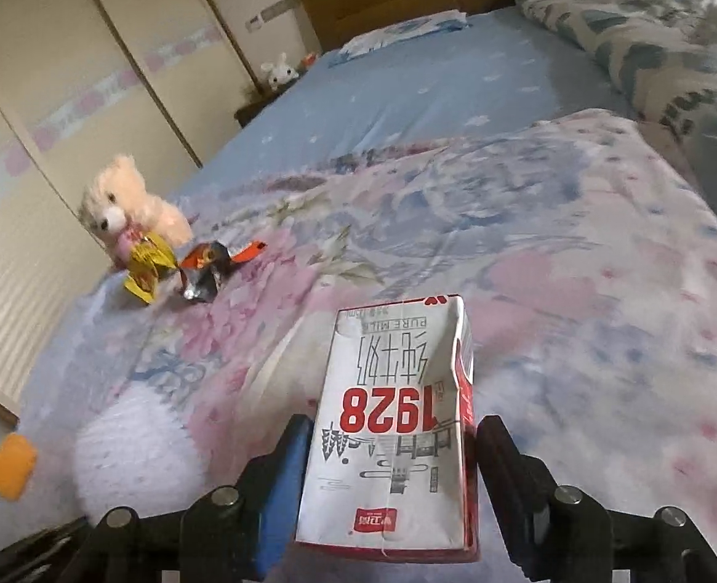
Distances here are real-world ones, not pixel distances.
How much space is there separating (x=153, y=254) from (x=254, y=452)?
0.975 feet

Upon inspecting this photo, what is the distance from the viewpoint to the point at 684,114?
0.208 metres

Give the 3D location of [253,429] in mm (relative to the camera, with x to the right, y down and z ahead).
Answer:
(-58, 73, 191)

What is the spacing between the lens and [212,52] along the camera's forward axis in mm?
1940

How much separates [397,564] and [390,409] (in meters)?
0.068

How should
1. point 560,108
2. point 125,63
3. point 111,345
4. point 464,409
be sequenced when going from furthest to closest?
point 125,63 > point 560,108 > point 111,345 > point 464,409

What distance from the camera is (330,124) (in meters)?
0.843

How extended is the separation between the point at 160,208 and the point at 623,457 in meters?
0.632

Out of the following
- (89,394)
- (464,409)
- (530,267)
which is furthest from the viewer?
(89,394)

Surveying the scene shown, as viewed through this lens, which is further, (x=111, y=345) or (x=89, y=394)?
(x=111, y=345)

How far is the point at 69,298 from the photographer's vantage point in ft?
3.911

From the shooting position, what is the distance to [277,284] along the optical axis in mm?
281

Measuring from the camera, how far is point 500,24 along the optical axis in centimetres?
116.2

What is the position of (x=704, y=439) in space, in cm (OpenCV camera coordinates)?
(12.6, 5.1, 8.7)

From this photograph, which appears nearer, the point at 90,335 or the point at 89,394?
the point at 89,394

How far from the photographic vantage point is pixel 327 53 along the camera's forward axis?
73.77 inches

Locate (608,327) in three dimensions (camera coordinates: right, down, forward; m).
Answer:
(0.109, 0.014, 0.140)

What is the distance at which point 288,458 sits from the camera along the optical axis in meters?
0.091

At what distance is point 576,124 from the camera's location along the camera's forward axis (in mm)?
270

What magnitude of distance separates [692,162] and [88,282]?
1746 mm

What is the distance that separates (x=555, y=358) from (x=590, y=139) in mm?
208

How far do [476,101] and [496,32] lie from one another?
2.619 feet

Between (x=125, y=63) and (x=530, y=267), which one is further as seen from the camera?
(x=125, y=63)
